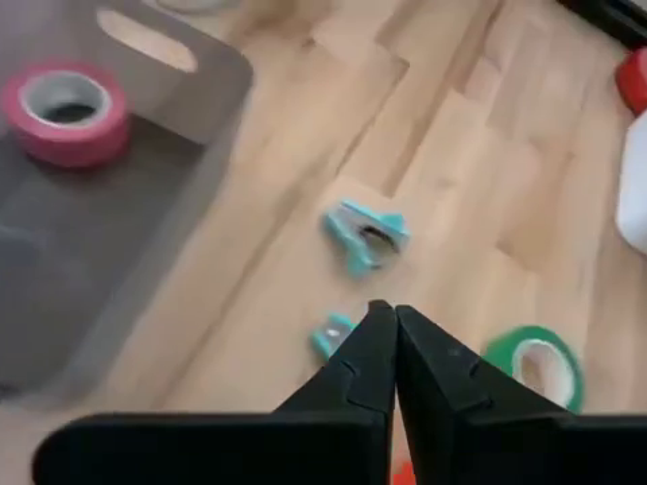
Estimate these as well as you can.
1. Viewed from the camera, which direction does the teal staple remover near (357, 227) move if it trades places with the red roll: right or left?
left
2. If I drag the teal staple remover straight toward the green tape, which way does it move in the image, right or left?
right
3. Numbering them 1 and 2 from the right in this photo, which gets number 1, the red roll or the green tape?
the green tape
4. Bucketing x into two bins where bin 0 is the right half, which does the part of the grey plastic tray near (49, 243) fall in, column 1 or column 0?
column 1
